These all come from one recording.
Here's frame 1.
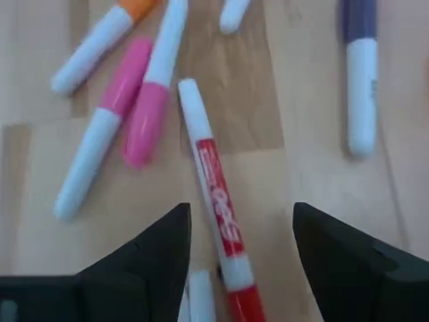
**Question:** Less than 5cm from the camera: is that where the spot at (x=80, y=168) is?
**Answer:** No.

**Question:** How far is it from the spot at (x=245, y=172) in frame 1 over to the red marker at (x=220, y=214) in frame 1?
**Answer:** Roughly 2.3cm.

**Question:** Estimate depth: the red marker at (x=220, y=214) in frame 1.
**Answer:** Roughly 11.6cm.

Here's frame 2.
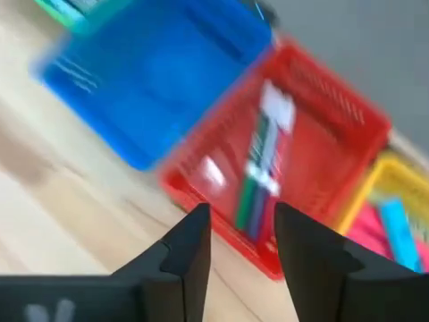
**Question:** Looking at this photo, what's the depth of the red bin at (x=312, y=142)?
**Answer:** Roughly 27.5cm.

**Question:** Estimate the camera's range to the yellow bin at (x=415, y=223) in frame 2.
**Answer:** Roughly 25.0cm.

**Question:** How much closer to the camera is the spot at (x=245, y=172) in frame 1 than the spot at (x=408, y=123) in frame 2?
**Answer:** 106.5cm.

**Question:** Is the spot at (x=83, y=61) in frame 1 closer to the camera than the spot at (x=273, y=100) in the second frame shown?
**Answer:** Yes.

